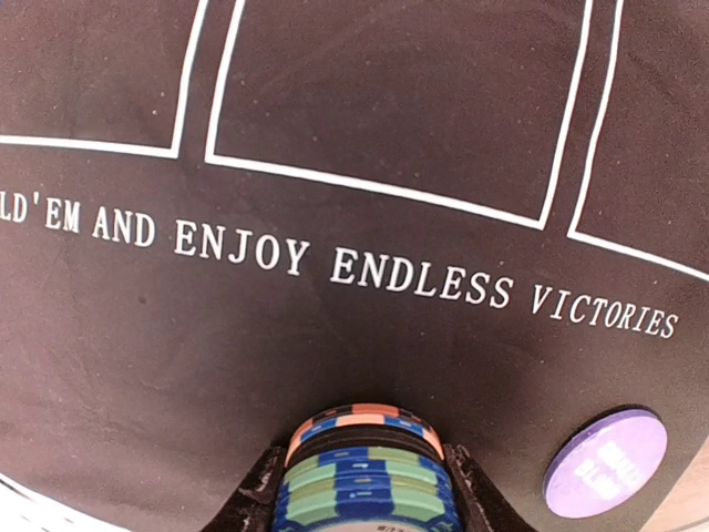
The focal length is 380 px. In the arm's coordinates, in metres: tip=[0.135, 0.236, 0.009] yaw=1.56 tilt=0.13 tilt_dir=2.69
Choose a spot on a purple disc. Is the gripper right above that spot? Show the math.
Purple disc: pixel (604, 460)
Spot straight below the gripper: (365, 465)
Offset right in the image ≈ 0.076 m
Offset up in the image ≈ -0.010 m
Image right, in the arm's axes = (cos(yaw), sin(yaw)) = (cos(1.56), sin(1.56)) = (0.011, 1.000)
Image up, in the arm's axes = (-sin(yaw), cos(yaw)) = (-1.000, 0.011)
Move = offset right × image right + offset up × image up = 0.076 × (0.011, 1.000) + (-0.010) × (-1.000, 0.011) = (0.011, 0.076) m
Target = tip + move = (0.135, 0.236) + (0.011, 0.076) = (0.146, 0.312) m
Length of the move = √(0.011² + 0.076²) = 0.077 m
Lined up (within 0.02 m)? 0.077 ≥ 0.02, so no
